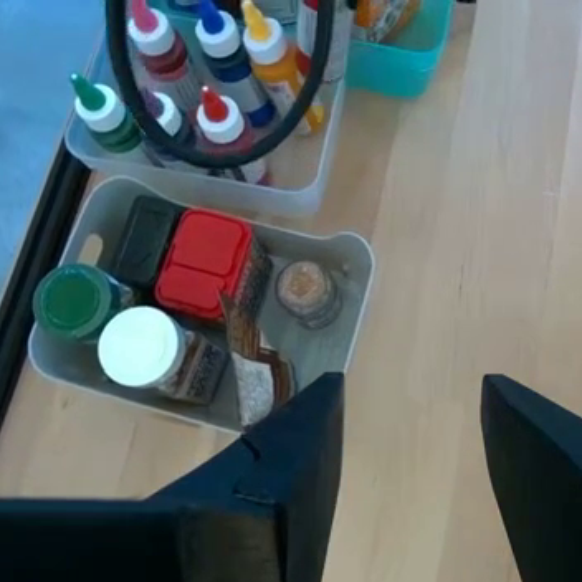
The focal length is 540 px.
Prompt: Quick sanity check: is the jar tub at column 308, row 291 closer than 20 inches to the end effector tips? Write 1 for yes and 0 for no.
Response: 1

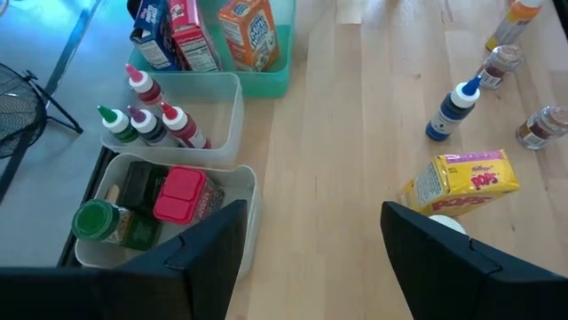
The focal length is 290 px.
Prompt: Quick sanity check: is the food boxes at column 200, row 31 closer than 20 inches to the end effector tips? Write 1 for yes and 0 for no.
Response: 1

